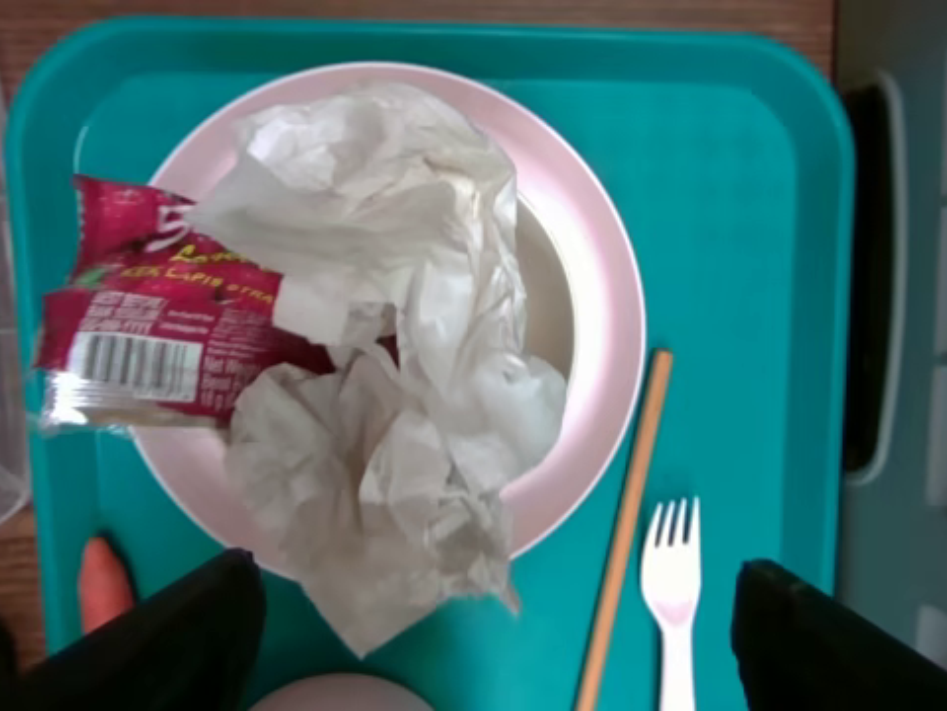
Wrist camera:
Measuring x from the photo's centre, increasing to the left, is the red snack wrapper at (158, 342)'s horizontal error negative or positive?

positive

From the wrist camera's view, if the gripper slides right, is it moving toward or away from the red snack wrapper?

away from

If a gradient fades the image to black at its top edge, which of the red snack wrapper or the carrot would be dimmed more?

the red snack wrapper

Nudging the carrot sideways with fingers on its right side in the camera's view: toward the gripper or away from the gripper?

away from the gripper

